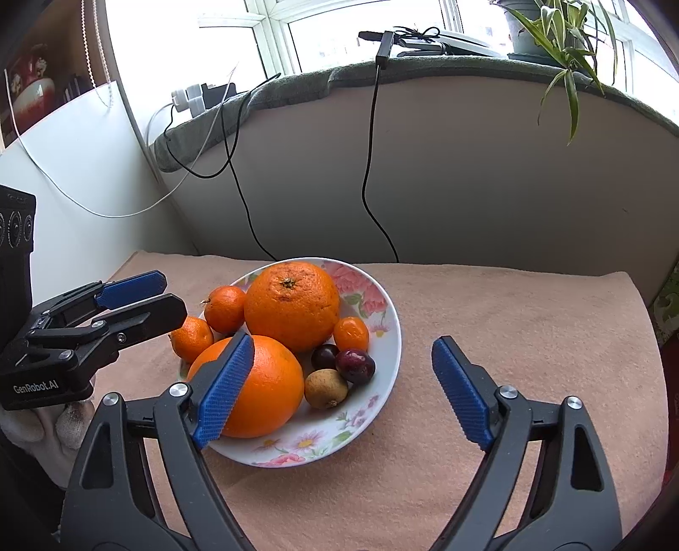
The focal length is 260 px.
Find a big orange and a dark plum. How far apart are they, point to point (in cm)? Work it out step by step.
Big orange: pixel (293, 299), depth ≈ 16.9 cm
Dark plum: pixel (354, 364), depth ≈ 14.6 cm
Offset in the image plane ≈ 5.3 cm
Depth offset = 16.9 - 14.6 = 2.3 cm
Distance = √(offset in the image plane² + depth offset²) = √(5.3² + 2.3²) = 5.8 cm
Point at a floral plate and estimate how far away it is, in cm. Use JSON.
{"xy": [312, 435], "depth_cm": 13.2}
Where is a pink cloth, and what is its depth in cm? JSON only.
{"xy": [552, 335], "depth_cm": 15.2}
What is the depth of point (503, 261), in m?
0.358
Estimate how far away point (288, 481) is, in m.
0.125
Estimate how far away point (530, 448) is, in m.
0.103
